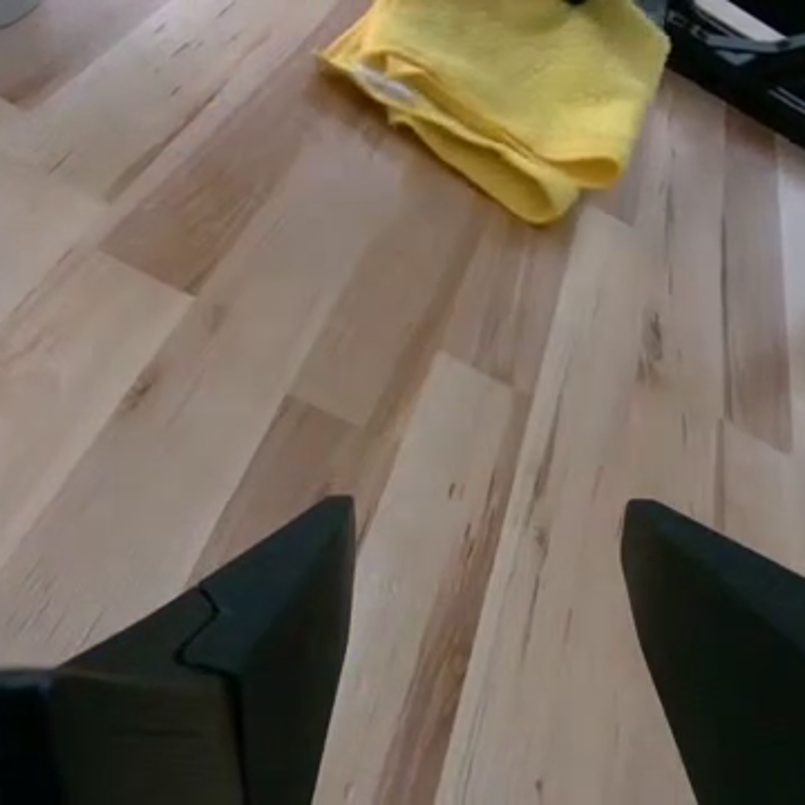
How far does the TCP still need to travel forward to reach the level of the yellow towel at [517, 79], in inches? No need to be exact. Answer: 13in
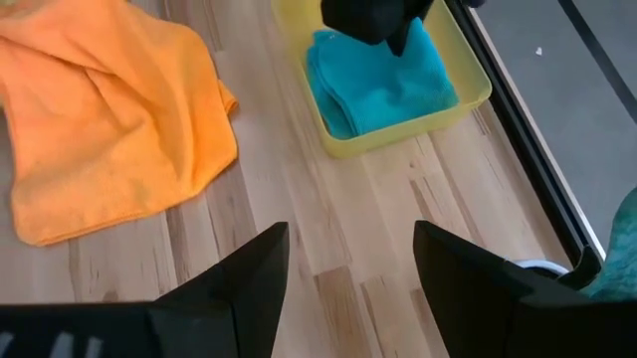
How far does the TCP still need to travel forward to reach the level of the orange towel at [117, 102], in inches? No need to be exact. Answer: 10in
